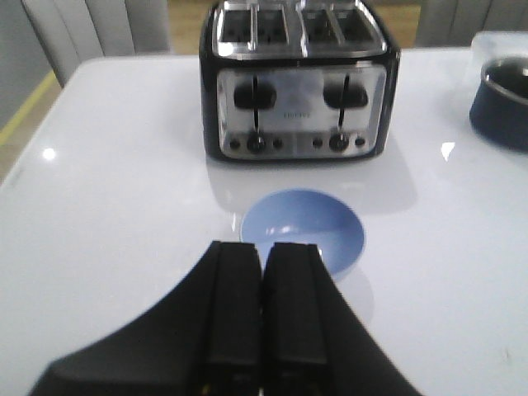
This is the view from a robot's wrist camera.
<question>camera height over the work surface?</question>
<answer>About 386 mm.</answer>
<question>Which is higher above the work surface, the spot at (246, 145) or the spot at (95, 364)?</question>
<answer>The spot at (95, 364).</answer>
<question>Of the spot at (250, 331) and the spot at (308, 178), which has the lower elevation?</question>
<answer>The spot at (308, 178).</answer>
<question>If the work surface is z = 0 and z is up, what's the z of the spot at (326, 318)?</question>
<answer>About 310 mm.</answer>
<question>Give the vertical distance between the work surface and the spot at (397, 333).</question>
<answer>About 0 mm.</answer>
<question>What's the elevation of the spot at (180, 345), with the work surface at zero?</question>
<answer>About 319 mm.</answer>
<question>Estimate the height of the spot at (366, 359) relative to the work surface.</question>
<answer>About 315 mm.</answer>
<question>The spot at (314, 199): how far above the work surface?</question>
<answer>About 47 mm.</answer>
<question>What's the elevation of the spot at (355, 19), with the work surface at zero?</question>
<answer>About 160 mm.</answer>
